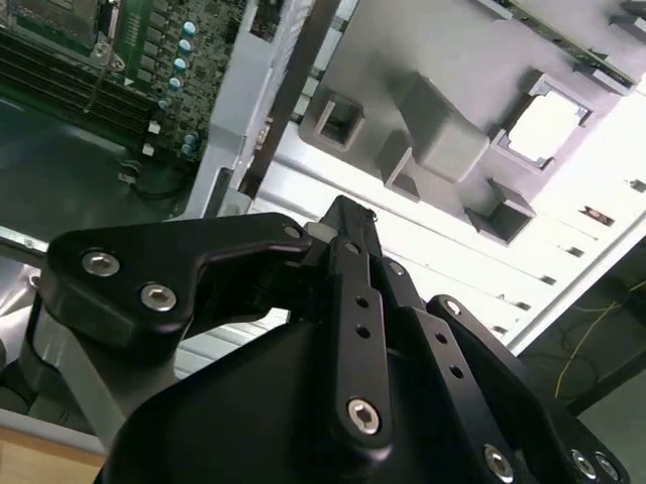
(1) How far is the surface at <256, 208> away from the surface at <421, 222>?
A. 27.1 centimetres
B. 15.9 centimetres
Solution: B.
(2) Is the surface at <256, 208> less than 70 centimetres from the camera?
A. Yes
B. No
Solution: A.
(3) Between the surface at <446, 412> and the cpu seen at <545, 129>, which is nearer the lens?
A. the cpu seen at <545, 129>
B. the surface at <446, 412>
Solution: B.
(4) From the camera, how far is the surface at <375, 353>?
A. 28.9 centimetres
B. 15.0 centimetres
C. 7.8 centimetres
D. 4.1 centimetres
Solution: C.
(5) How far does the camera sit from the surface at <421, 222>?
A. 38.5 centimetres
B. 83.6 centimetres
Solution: A.
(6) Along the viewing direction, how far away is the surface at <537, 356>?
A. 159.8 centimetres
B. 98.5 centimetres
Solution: A.
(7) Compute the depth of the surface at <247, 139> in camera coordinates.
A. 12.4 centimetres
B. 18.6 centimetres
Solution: B.
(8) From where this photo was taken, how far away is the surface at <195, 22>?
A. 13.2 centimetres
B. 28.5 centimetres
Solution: B.
